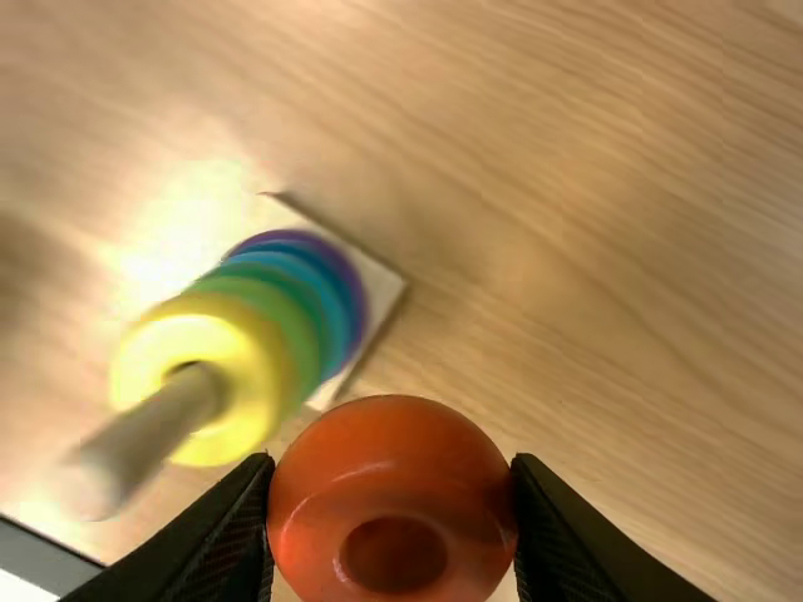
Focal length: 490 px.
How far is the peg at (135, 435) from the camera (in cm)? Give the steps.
Physical size ≈ 1.4 cm
Opposite edges: (117, 416), (162, 463)
Apparent size = √((162 - 117)² + (463 - 416)²) = 65 px
Depth = focal length · physical size / apparent size = 490 · 1.4 / 65 = 10.6 cm
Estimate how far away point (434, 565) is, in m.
0.081
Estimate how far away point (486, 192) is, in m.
0.254
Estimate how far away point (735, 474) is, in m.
0.283
